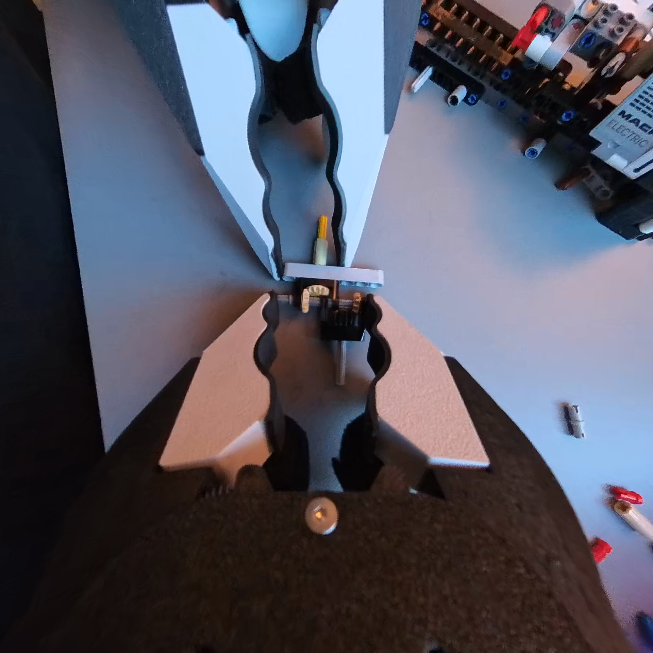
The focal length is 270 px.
Is the spot at pixel (47, 190) farther from the camera than the spot at pixel (409, 375)?
1. No
2. Yes
2

Find the distance between the spot at pixel (520, 249) and the camera.
1. 7.8cm
2. 15.8cm
2

Now determine: the spot at pixel (228, 305) or the spot at pixel (281, 18), which is farther from the camera?
1. the spot at pixel (281, 18)
2. the spot at pixel (228, 305)
2

Which is the closer of the two, the spot at pixel (590, 366) or the spot at pixel (404, 482)?
1. the spot at pixel (590, 366)
2. the spot at pixel (404, 482)
2

